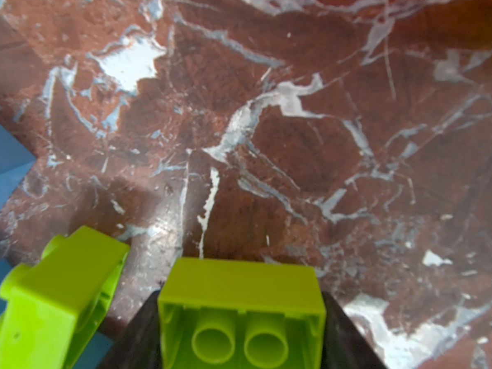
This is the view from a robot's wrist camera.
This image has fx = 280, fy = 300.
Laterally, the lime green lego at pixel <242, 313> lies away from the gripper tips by 3 mm right.
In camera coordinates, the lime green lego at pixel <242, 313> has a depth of 84 mm.
